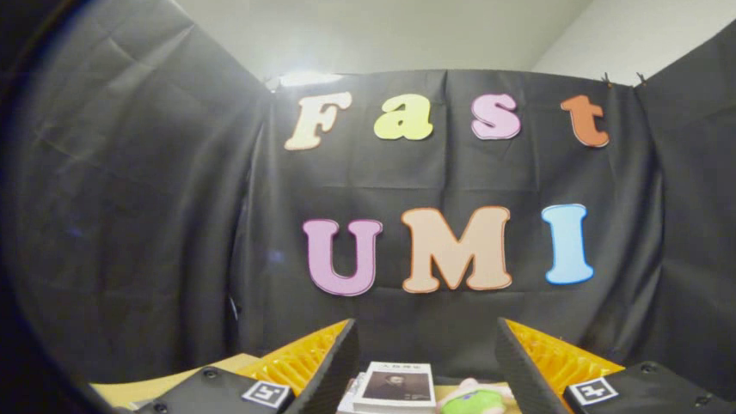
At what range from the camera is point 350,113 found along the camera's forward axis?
4.117ft

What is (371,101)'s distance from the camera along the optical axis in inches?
48.94

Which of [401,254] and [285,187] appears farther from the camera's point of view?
[285,187]

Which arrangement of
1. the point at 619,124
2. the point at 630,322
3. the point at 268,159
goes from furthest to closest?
the point at 268,159, the point at 619,124, the point at 630,322

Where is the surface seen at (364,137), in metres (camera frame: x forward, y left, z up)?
(1.176, 0.026, 0.336)

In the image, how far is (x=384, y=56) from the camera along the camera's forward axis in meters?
2.274

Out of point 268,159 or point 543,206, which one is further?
point 268,159

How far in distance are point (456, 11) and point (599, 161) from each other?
6.040 feet

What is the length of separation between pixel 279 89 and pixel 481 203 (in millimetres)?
1342

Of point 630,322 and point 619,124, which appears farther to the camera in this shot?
point 619,124

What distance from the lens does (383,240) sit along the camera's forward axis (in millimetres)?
999

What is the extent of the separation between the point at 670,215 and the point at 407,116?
3.903 ft

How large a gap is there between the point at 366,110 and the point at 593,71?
1495 mm

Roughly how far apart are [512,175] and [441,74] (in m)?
0.682

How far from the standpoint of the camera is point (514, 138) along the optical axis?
0.955 metres

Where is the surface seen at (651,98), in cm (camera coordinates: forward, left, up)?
(65.1, -116.4, 58.0)

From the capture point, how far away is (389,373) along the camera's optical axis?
58.6 cm

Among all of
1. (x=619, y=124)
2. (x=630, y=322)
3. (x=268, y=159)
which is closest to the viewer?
(x=630, y=322)

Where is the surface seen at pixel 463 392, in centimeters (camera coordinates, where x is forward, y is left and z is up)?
(45.7, -17.7, -46.1)

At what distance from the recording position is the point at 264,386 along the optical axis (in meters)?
0.075

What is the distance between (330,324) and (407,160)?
0.773 meters

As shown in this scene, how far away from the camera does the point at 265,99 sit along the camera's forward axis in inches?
56.25

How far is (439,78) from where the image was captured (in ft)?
3.834
